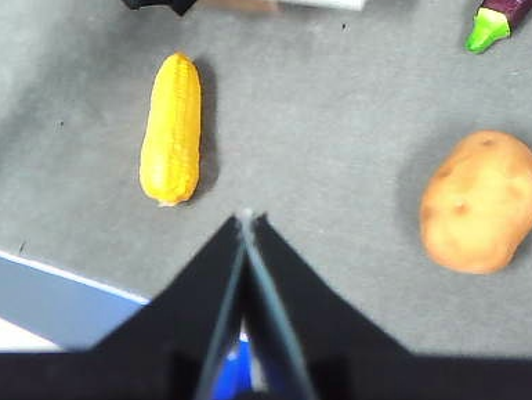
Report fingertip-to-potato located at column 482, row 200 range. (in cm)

26.8 centimeters.

